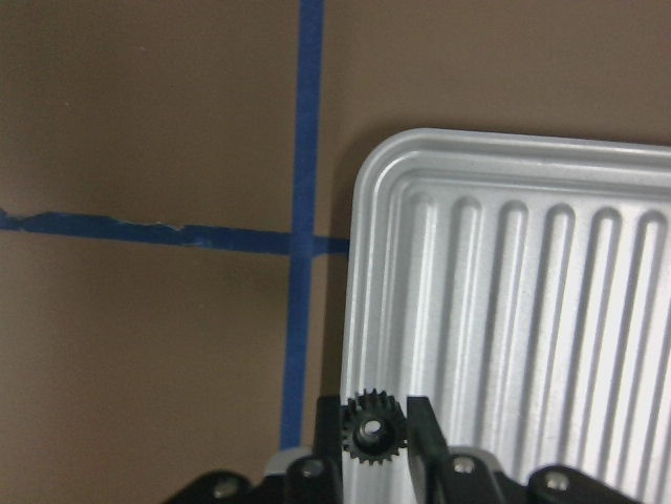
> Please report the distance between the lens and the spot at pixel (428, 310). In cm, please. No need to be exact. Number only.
22
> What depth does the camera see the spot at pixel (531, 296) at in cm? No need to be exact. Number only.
21
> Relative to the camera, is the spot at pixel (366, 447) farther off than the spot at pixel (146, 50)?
No
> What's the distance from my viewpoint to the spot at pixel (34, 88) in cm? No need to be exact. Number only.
20
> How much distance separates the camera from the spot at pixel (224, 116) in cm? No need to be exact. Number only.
21
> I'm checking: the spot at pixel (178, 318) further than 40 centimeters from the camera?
No
